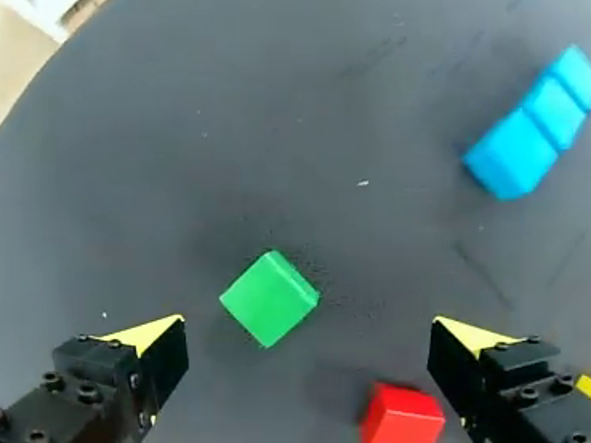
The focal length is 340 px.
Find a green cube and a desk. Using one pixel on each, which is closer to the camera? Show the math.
Green cube: at (271, 299), depth ≈ 13.7 cm
Desk: at (261, 96), depth ≈ 17.6 cm
Comparison: 13.7 < 17.6
Closer to the camera: green cube
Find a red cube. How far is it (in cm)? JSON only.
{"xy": [402, 423], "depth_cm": 12.5}
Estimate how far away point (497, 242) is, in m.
0.16
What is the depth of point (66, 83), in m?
0.19
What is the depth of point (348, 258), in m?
0.16
